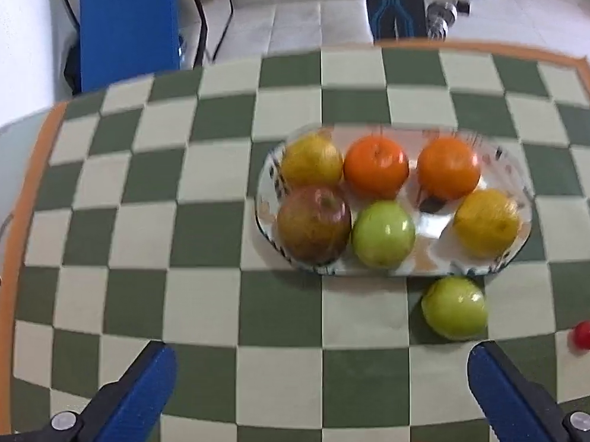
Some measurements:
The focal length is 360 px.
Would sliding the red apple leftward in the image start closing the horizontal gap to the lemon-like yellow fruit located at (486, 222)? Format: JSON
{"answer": "no"}
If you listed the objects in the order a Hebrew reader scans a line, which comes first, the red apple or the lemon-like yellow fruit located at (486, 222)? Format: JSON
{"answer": "the lemon-like yellow fruit"}
